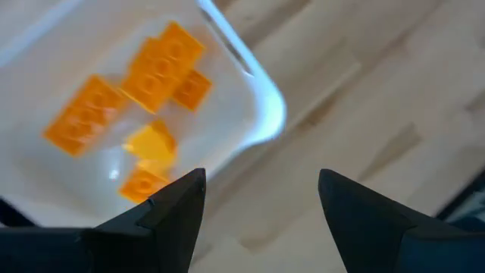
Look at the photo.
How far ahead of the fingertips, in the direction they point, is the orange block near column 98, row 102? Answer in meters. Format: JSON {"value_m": 0.108}
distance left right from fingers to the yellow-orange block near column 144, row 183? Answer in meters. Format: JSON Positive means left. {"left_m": 0.103}
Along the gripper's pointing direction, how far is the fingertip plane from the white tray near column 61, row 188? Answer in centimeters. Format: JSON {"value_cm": 10.0}
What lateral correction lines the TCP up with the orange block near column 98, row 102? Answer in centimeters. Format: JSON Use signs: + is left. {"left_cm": 13.4}
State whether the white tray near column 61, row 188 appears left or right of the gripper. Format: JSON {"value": "left"}
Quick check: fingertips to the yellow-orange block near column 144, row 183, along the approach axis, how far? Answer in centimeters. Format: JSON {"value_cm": 10.3}
